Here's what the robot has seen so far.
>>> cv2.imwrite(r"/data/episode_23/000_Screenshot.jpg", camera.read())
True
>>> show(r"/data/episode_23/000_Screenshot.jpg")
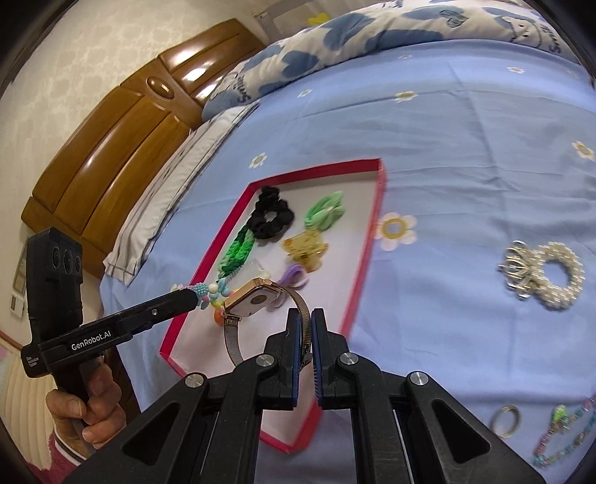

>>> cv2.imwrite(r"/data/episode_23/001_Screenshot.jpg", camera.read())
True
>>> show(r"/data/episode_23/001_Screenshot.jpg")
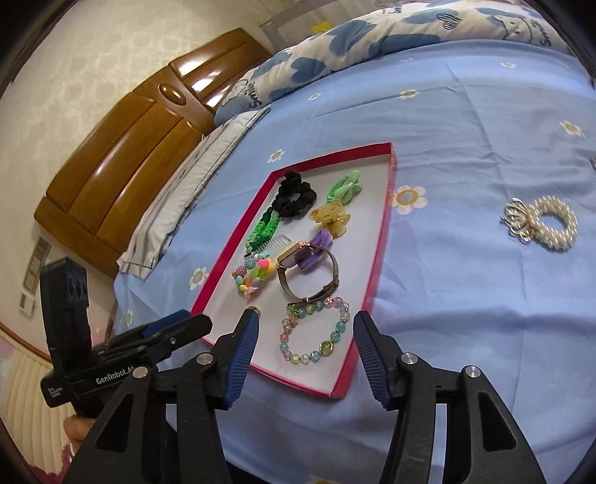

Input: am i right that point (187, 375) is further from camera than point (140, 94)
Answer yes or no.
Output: no
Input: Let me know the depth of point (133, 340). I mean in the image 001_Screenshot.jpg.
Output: roughly 17 centimetres
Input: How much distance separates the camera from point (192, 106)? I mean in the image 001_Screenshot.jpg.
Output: roughly 91 centimetres
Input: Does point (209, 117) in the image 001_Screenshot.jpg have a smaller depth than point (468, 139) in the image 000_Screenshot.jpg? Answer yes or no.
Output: no
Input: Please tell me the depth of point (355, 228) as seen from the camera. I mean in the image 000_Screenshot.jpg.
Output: roughly 23 centimetres
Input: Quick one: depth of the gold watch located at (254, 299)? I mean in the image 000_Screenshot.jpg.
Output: roughly 14 centimetres
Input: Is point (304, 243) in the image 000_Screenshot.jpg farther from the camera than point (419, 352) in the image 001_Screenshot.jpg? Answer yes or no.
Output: yes
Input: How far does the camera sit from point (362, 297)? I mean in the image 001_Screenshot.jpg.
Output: roughly 19 centimetres
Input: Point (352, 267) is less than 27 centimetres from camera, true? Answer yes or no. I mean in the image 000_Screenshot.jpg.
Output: yes
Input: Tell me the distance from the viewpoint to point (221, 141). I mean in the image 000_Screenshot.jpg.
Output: roughly 65 centimetres
